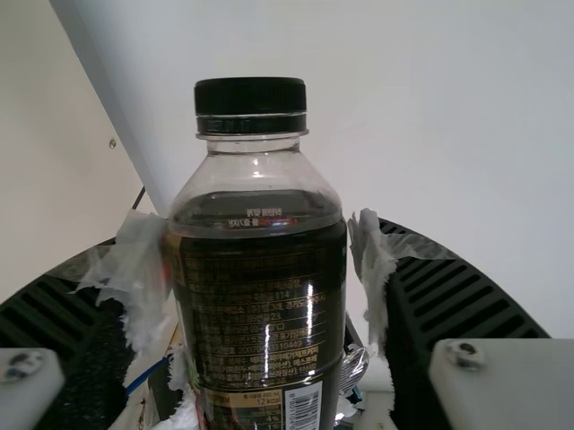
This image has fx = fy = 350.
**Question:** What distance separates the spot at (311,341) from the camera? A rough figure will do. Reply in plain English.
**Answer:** The distance from the camera to the spot at (311,341) comes out to 103 mm.

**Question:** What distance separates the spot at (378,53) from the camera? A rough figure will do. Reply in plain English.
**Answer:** The distance from the camera to the spot at (378,53) comes out to 396 mm.

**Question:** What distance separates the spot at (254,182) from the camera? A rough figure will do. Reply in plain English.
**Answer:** The distance from the camera to the spot at (254,182) comes out to 104 mm.

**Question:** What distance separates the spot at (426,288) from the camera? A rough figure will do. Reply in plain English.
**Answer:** The distance from the camera to the spot at (426,288) comes out to 84 mm.

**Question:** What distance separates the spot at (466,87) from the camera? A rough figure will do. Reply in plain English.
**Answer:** The distance from the camera to the spot at (466,87) comes out to 421 mm.

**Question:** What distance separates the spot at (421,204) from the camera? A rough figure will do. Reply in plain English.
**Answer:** The distance from the camera to the spot at (421,204) comes out to 584 mm.

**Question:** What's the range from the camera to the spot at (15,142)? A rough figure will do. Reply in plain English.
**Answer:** The spot at (15,142) appears at a camera distance of 369 mm.

